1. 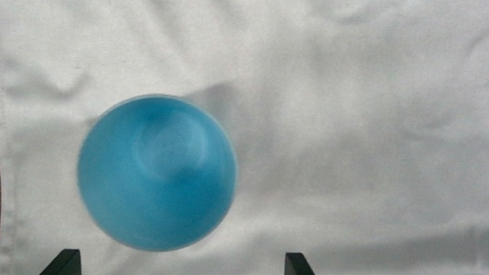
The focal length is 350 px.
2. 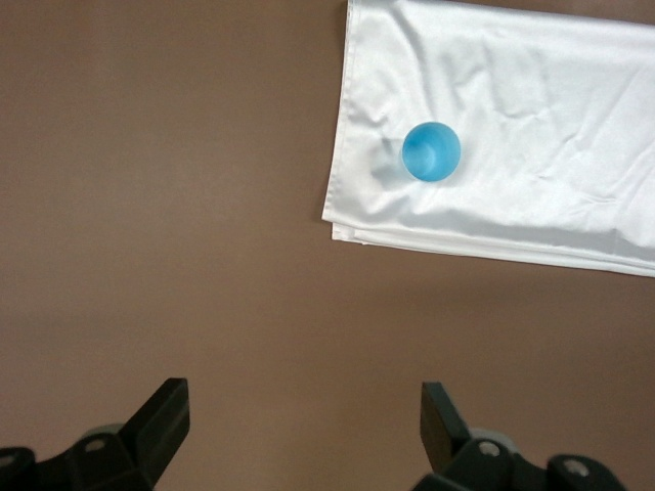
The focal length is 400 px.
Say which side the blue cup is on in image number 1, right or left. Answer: left
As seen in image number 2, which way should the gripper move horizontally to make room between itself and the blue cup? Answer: left
